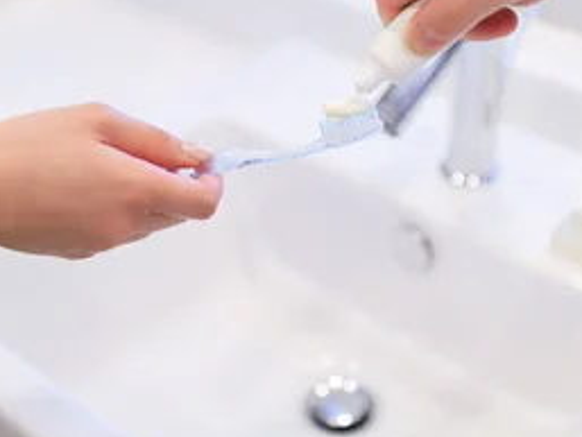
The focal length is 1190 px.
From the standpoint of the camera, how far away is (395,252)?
0.94 metres

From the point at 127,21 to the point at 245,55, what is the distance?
155mm

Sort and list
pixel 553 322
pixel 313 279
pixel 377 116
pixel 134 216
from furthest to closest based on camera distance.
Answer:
pixel 313 279 > pixel 553 322 > pixel 377 116 > pixel 134 216

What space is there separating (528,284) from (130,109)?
387mm

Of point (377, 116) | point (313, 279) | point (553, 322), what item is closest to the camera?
point (377, 116)

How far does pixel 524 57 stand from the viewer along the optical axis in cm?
98

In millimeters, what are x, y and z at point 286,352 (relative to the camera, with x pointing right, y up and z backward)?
(-4, -109, -979)

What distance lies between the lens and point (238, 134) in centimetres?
98

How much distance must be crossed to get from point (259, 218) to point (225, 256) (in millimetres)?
44

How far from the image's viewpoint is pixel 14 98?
1.10 metres

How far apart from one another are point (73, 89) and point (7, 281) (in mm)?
268

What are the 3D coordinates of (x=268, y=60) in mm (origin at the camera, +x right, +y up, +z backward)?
(-20, 140, -1046)

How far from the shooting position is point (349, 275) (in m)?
0.98

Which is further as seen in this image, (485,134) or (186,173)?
(485,134)

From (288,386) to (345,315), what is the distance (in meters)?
0.08

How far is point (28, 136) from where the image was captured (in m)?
0.59

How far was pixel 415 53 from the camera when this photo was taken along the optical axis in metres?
0.64

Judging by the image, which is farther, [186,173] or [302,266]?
[302,266]

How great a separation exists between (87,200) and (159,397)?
39 centimetres

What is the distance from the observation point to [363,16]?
3.44ft

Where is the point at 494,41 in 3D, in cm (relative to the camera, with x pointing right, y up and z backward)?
(14, 12, -81)

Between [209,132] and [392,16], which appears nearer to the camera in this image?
[392,16]

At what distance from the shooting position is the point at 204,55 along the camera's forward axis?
46.0 inches
